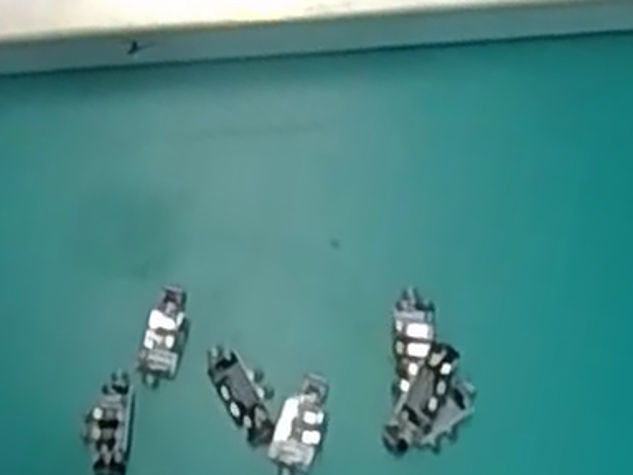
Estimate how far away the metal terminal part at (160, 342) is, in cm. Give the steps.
Endpoints: (179, 288), (150, 385)
Physical size ≈ 2.8 cm
Size in the image = √((179 − 150)² + (385 − 288)²) = 101 px
Focal length ≈ 1170 px
Distance = focal length × physical size / size in the image = 1170 × 2.8 / 101 = 32.4 cm
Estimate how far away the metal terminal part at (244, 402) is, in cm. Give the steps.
Endpoints: (216, 346), (269, 443)
Physical size ≈ 2.9 cm
Size in the image = √((269 − 216)² + (443 − 346)²) = 111 px
Distance = focal length × physical size / size in the image = 1170 × 2.9 / 111 = 30.6 cm
